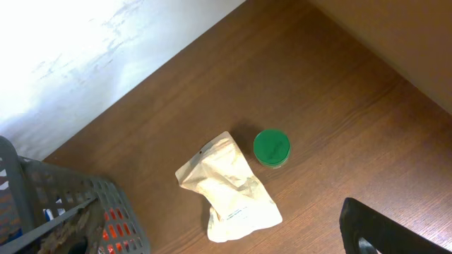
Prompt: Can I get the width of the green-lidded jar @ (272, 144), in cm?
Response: 6.4

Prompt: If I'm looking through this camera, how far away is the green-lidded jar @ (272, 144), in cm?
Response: 41.6

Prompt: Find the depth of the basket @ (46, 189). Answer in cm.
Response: 32.0

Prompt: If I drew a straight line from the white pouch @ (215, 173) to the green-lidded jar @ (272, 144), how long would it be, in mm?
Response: 135

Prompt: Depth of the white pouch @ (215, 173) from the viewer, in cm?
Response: 47.1

